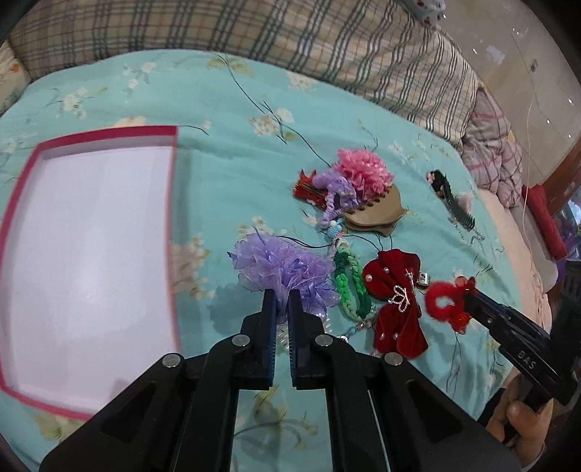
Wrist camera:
How far back from the lens is point (129, 116), in cm? -> The distance between the lens and point (129, 116) is 21.1 centimeters.
How far back from the lens is point (227, 299), in cm? -> The distance between the lens and point (227, 299) is 18.2 centimeters.
How far back from the lens is point (352, 406), in cm? -> The distance between the lens and point (352, 406) is 4.4 centimeters.
How far back from the lens is point (430, 110), in cm? -> The distance between the lens and point (430, 110) is 51.5 centimeters.
